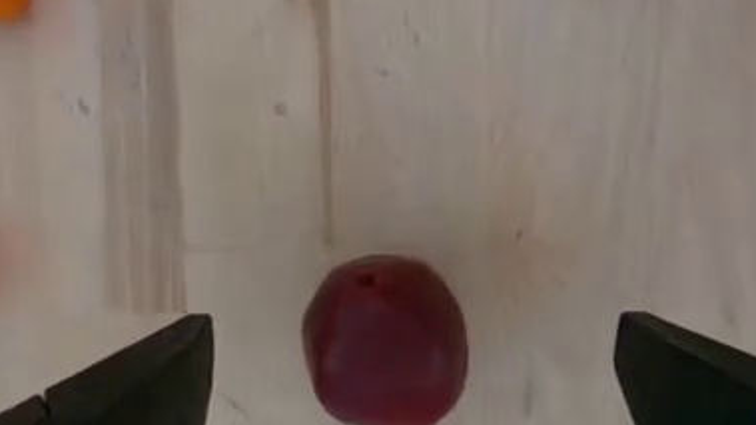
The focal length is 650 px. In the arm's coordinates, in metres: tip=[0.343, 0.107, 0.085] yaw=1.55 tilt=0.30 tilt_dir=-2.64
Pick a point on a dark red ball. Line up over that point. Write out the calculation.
Dark red ball: pixel (383, 342)
Where the gripper would land: (426, 274)
Error right in the picture ≈ -0.010 m
Error up in the picture ≈ -0.015 m
Picture right, in the arm's axes = (cos(yaw), sin(yaw)) = (cos(1.55), sin(1.55)) = (0.021, 1.000)
Picture up, in the arm's axes = (-sin(yaw), cos(yaw)) = (-1.000, 0.021)
Move = error right · picture right + error up · picture up = -0.010 · (0.021, 1.000) + (-0.015) · (-1.000, 0.021) = (0.015, -0.010) m
Target = tip + move = (0.343, 0.107) + (0.015, -0.010) = (0.358, 0.097) m
Distance to move = √(0.015² + (-0.010)²) = 0.018 m
Lined up before the move (within 0.02 m)? 0.018 < 0.02, so yes
